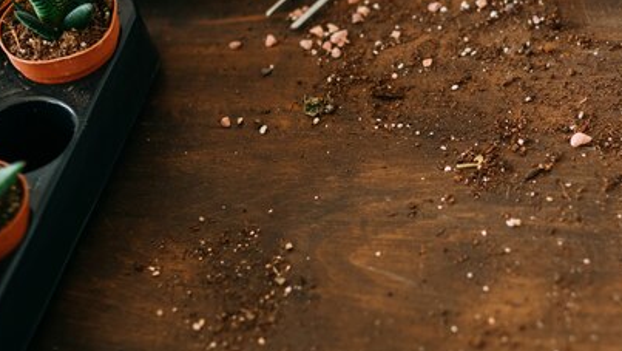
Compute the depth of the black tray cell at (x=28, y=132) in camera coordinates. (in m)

0.763m.

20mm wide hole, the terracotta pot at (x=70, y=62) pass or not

Nope.

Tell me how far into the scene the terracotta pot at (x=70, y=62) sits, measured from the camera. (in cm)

74.9cm.

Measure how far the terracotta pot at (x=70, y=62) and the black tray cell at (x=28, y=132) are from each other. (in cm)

4.3cm.

